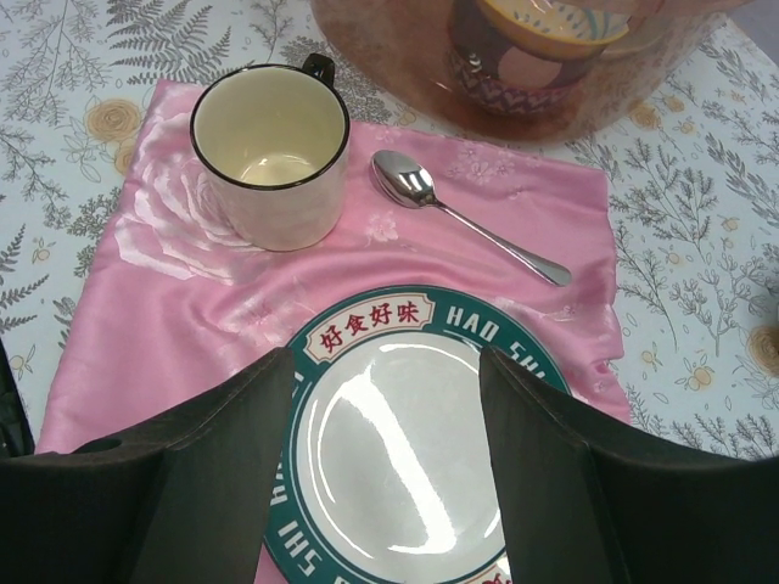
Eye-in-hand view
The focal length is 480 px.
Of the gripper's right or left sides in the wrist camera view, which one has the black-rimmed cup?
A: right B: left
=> B
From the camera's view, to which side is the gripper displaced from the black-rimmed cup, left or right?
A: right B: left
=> A
